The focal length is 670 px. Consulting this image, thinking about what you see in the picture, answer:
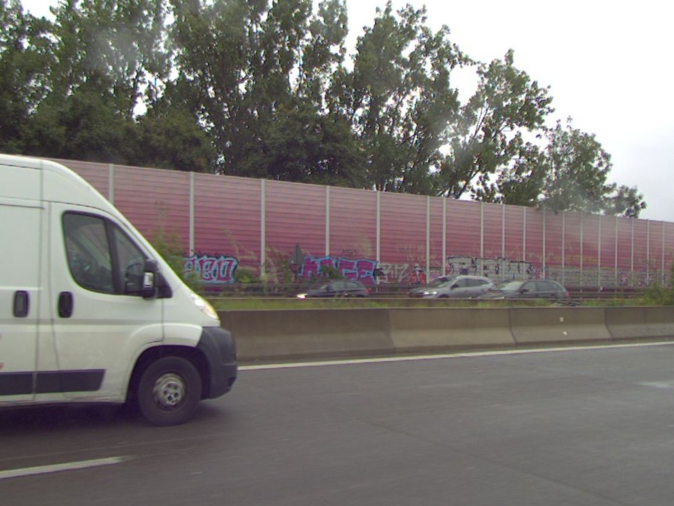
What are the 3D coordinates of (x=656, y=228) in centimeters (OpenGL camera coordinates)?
(2497, 183, -5546)

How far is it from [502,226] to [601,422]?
39115 millimetres

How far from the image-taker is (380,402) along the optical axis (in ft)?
24.6

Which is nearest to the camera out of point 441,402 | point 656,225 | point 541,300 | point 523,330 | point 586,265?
point 441,402

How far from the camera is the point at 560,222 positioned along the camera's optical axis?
160 feet

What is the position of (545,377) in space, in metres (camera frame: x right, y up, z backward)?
(2.92, -1.69, -9.73)

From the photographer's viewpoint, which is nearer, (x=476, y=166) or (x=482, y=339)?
(x=482, y=339)

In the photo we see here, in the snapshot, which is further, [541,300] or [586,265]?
[586,265]

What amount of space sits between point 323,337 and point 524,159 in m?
40.2

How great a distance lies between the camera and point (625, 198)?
52950mm

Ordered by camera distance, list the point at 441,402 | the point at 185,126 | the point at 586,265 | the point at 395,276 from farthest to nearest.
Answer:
the point at 586,265 > the point at 395,276 > the point at 185,126 > the point at 441,402

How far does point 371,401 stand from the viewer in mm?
7593

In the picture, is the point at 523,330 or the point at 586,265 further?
the point at 586,265

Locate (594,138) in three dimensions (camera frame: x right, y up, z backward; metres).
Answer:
(18.20, 7.78, -49.94)

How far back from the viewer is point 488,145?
54326 millimetres

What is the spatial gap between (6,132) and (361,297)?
27.3 meters

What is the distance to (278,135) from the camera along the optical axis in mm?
37745

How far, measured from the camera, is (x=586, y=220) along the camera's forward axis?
165ft

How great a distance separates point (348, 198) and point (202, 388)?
30.1m

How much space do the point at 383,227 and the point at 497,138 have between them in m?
20.7

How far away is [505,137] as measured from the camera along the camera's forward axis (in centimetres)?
5553

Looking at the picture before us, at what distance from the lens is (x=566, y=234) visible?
49049 millimetres

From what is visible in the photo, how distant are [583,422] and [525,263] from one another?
134 feet
